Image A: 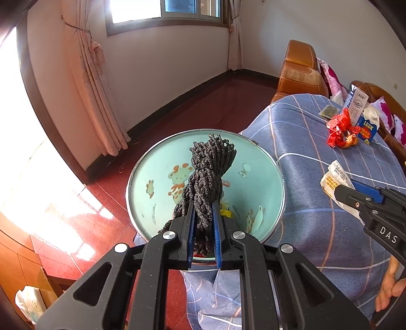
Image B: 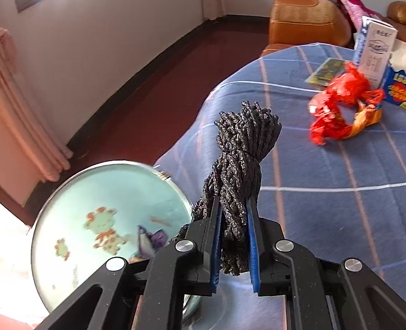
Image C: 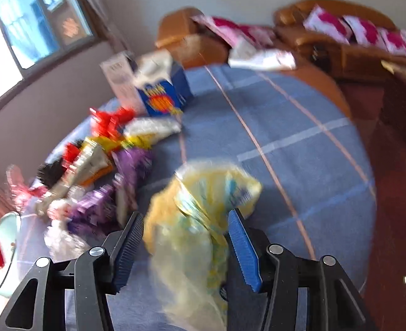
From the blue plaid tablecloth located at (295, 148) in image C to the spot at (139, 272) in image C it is 20.7 centimetres.
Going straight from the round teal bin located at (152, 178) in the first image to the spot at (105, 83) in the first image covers 77.7 centimetres.
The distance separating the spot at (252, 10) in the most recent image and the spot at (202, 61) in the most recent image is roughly 168.1 centimetres.
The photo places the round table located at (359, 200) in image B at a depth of 19.3 centimetres.
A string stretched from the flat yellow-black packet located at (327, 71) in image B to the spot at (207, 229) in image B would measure 36.9 centimetres.
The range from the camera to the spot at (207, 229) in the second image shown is 9.5 centimetres.
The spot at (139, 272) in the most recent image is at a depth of 14.7 centimetres.
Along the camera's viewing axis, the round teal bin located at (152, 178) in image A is 26.6 centimetres out.
